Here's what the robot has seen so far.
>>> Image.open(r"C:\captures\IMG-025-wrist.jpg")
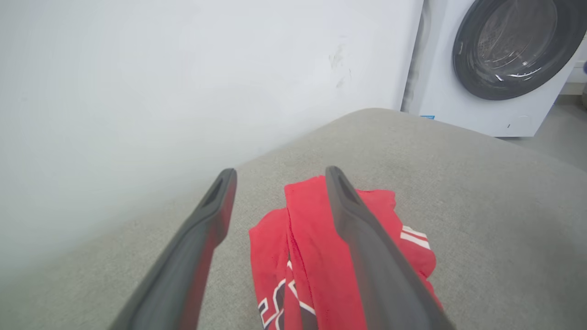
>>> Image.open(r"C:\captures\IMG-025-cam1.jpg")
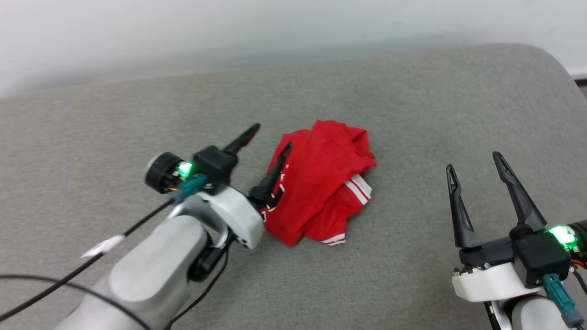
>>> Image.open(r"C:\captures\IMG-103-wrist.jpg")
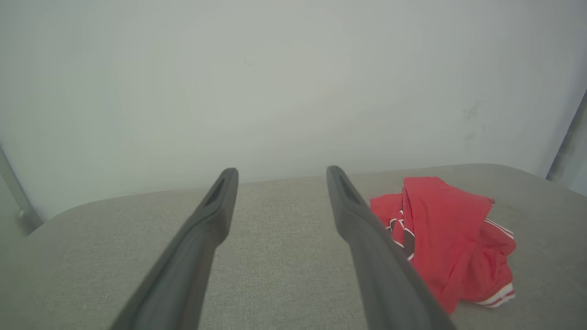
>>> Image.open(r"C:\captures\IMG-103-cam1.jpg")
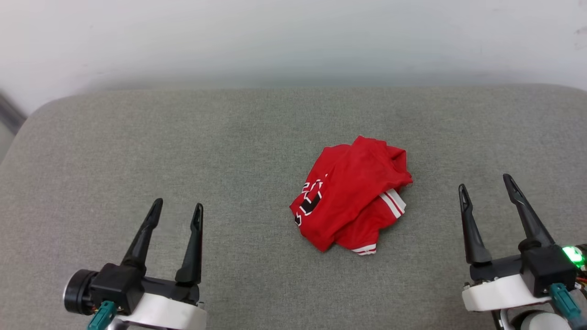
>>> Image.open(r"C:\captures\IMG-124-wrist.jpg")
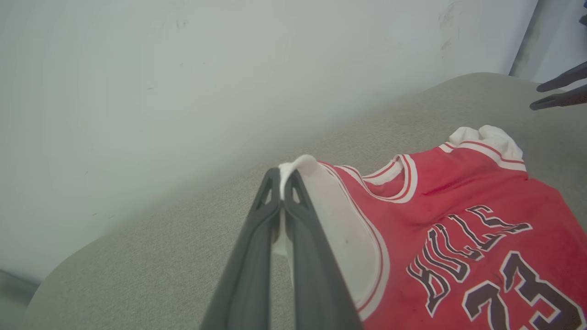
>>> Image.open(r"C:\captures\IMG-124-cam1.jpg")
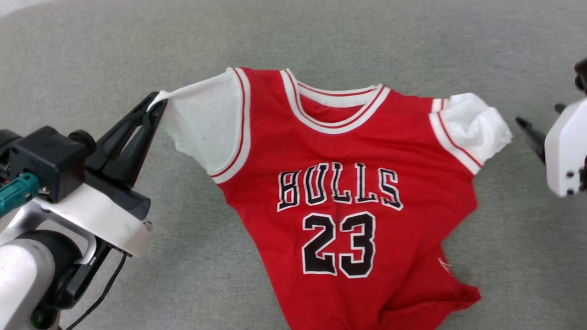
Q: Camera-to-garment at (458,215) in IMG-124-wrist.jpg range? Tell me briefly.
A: Maybe 27.1 cm.
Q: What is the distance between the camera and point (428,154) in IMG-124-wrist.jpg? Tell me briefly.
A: Close to 34.9 cm.
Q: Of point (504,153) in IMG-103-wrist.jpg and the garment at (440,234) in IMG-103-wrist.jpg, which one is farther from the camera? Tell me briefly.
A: The farther one is point (504,153) in IMG-103-wrist.jpg.
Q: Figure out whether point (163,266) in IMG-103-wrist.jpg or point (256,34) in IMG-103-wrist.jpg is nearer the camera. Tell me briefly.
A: Point (163,266) in IMG-103-wrist.jpg is in front.
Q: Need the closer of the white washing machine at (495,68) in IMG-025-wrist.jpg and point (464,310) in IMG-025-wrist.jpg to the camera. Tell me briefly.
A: Point (464,310) in IMG-025-wrist.jpg.
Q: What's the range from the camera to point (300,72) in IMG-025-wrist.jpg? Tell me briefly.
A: I'd say 59.6 cm.
